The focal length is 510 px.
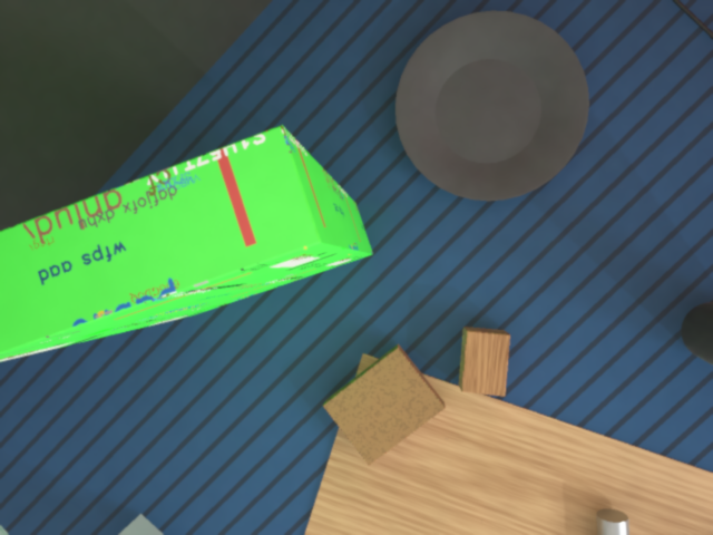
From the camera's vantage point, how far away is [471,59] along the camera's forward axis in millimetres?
494

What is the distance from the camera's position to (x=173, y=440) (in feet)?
1.759

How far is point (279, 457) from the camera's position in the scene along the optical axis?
1.718 feet

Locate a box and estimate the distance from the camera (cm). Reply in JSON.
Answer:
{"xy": [383, 405], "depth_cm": 48.6}

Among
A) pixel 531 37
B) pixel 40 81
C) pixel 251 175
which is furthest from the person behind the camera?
pixel 531 37

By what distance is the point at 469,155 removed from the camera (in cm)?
49.6

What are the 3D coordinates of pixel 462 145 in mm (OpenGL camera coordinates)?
(104, 120, -496)

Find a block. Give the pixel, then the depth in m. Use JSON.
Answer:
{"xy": [484, 361], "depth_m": 0.469}

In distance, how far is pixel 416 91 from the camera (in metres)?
0.491

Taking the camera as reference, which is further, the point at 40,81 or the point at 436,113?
the point at 436,113

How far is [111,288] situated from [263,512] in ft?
1.262

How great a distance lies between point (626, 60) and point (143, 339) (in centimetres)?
56.0

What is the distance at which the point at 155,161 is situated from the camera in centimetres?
53.6

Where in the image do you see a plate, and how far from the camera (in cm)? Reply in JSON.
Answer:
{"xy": [491, 105], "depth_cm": 49.3}

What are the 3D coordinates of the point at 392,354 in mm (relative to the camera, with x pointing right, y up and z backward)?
(35, -84, -485)

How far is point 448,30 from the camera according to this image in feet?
1.583

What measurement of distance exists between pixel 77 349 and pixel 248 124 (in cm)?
30.5

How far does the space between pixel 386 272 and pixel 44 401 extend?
399 mm

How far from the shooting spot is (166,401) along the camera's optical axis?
1.761ft

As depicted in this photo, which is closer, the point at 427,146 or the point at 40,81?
the point at 40,81
